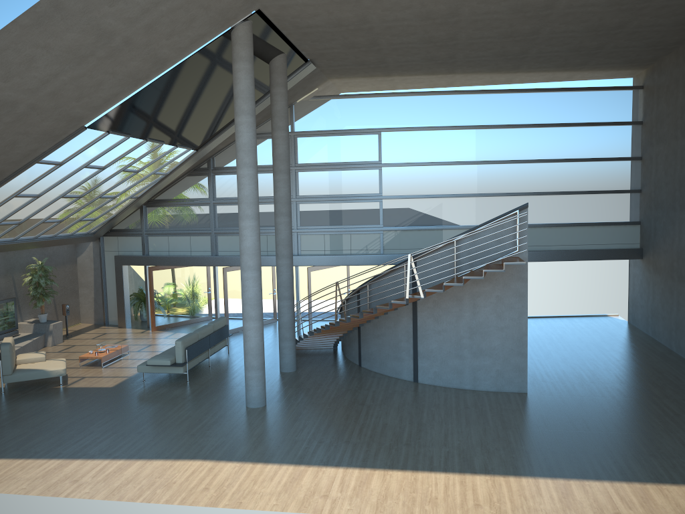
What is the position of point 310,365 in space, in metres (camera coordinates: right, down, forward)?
(-0.74, 2.51, 13.77)

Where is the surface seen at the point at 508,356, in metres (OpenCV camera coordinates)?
(3.19, 1.91, 11.39)

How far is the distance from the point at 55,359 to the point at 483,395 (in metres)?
9.25

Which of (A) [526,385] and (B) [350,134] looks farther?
(B) [350,134]

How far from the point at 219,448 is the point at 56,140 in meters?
6.38

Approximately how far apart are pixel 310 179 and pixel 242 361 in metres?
5.57

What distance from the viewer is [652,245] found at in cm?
1560

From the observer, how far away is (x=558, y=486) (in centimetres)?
767

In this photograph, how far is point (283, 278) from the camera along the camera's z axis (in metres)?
13.0

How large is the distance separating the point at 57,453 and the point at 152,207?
1020 cm

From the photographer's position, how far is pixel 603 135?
53.9 feet

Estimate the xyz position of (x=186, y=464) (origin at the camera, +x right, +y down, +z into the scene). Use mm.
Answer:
(-2261, 3007, 8587)

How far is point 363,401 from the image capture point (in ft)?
36.6

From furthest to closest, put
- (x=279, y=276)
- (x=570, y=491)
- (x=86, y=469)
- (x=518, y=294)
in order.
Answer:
(x=279, y=276)
(x=518, y=294)
(x=86, y=469)
(x=570, y=491)

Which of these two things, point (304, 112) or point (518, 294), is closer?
point (518, 294)

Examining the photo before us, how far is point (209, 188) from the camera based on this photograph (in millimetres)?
17466

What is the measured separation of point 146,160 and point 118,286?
221 inches

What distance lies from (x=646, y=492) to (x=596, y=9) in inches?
325

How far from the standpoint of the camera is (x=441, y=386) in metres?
11.9

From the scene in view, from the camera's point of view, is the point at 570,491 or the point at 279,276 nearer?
the point at 570,491

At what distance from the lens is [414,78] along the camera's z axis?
54.0ft

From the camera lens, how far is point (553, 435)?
9.33m

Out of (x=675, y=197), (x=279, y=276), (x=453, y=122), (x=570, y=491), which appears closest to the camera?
(x=570, y=491)
